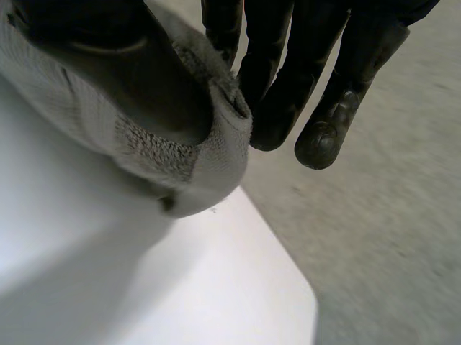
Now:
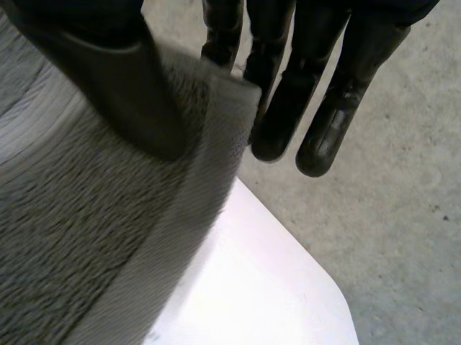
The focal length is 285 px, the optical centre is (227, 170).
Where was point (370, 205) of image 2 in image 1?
[344, 235]
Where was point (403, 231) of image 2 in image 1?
[367, 258]
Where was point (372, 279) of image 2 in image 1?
[341, 291]
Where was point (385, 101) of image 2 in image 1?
[362, 160]
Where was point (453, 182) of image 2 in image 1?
[408, 227]
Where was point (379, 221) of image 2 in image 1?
[350, 248]
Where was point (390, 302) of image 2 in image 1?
[353, 312]
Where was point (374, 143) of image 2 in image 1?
[351, 189]
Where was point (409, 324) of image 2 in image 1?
[365, 331]
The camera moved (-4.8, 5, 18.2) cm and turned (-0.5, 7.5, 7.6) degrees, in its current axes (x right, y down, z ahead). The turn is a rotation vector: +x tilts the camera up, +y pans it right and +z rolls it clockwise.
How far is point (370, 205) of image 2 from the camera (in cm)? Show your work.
Match in image 1: (344, 235)
Lens distortion: small
With the camera's turn undone = (344, 235) rotated by (0.5, -7.5, -7.6) degrees = (309, 217)
Parallax in x = 309 − 370 = -61 px
Pixels from centre = 309 − 227 = 82 px
Depth = (focal length × move right − pixels from centre × move ahead) ÷ parallax = (285 × (-4.8) − 82 × 18.2) ÷ (-61) = (-1368 − 1492.4) ÷ (-61) = -2860.4 ÷ (-61) = 46.9 cm
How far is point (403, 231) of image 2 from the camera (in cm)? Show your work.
Match in image 1: (367, 258)
Lens distortion: small
With the camera's turn undone = (367, 258) rotated by (0.5, -7.5, -7.6) degrees = (333, 235)
Parallax in x = 333 − 403 = -70 px
Pixels from centre = 333 − 227 = 106 px
Depth = (focal length × move right − pixels from centre × move ahead) ÷ parallax = (285 × (-4.8) − 106 × 18.2) ÷ (-70) = (-1368 − 1929.2) ÷ (-70) = -3297.2 ÷ (-70) = 47.1 cm
